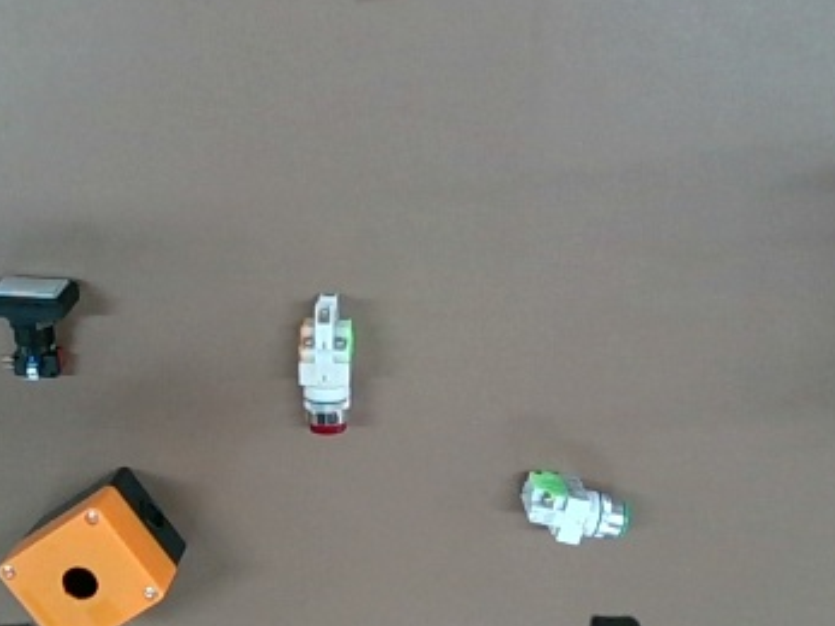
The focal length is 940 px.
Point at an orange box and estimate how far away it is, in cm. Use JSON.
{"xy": [99, 557], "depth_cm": 54.7}
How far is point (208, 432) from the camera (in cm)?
59.8
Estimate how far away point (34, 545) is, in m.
0.550
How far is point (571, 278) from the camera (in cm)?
57.1
